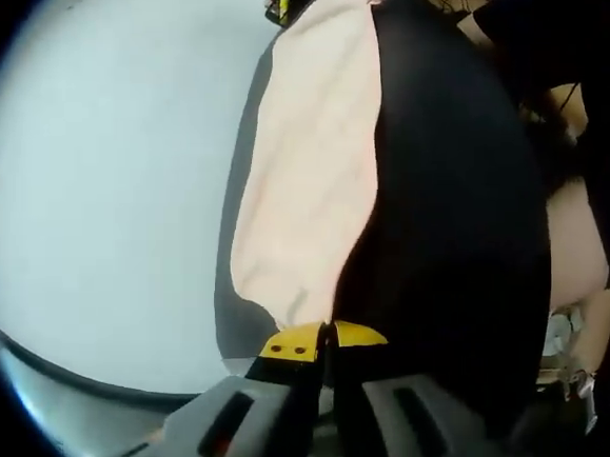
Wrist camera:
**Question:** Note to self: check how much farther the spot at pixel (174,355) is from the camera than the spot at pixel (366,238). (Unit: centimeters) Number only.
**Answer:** 37.4

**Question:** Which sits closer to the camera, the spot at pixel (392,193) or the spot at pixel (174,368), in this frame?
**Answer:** spot at pixel (392,193)

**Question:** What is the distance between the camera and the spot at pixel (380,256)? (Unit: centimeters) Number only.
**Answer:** 13.1

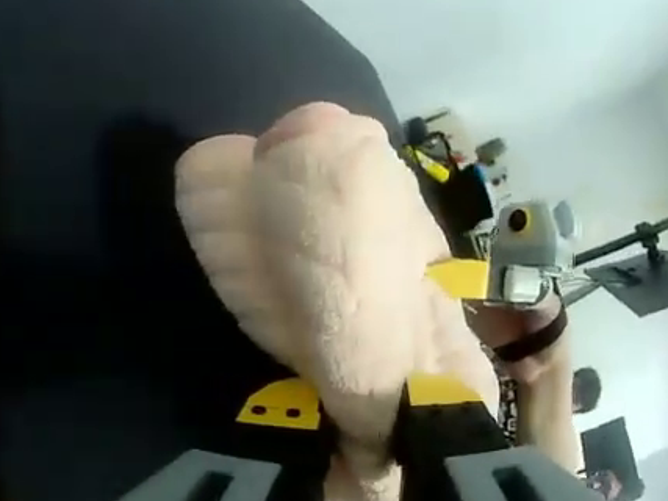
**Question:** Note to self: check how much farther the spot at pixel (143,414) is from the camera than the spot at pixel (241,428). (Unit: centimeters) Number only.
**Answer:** 4.0

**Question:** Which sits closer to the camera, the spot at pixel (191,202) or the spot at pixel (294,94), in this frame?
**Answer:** spot at pixel (191,202)

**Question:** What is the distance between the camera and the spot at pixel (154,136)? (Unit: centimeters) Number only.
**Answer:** 16.9

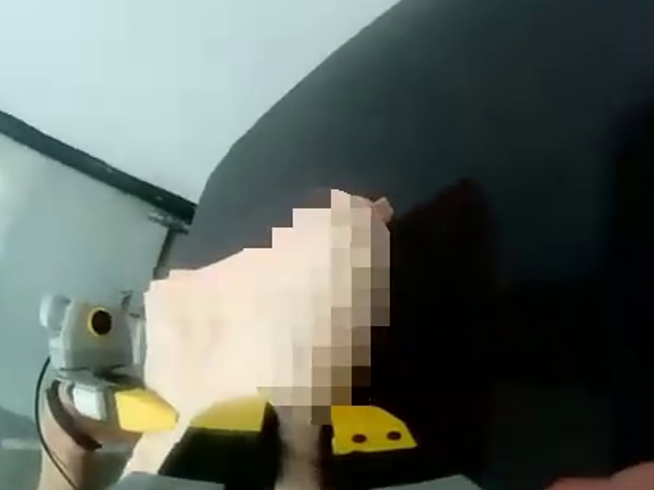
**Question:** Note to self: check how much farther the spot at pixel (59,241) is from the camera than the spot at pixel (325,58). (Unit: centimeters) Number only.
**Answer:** 33.5

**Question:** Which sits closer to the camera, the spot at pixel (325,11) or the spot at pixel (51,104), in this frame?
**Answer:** spot at pixel (325,11)

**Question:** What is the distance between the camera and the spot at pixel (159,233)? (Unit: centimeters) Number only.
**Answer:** 91.1

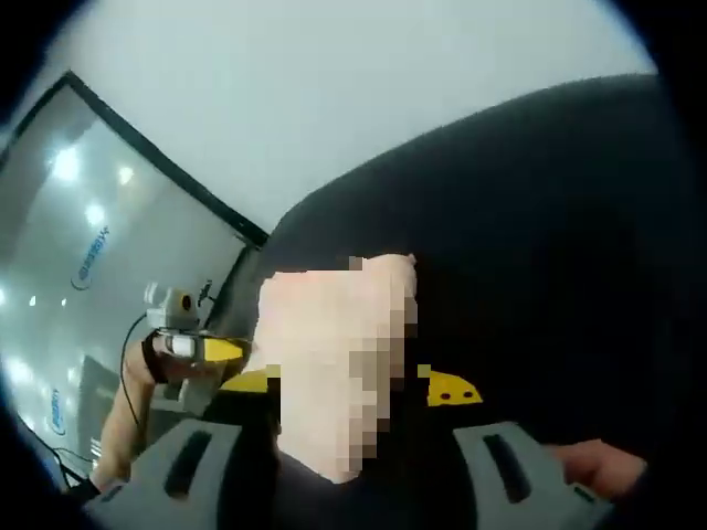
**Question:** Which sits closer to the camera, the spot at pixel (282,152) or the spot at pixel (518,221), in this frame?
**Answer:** spot at pixel (518,221)

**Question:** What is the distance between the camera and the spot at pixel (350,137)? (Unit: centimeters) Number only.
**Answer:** 42.9

